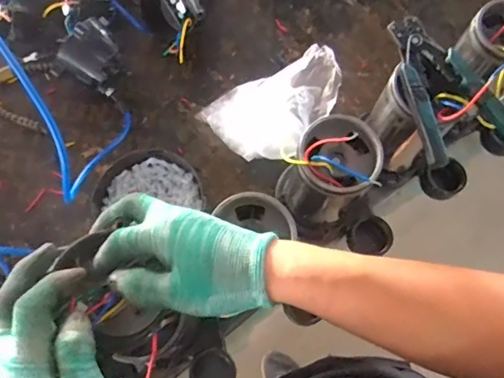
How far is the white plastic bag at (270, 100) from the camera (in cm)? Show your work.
Edge pixels: (215, 134), (340, 67)
True size ~ 19.7 cm
Size in pixels = sqrt((340 - 215)**2 + (134 - 67)**2) = 142 px
Focal length ~ 450 px
Distance from the camera = focal length * true size / size in pixels = 450 * 19.7 / 142 = 62.4 cm
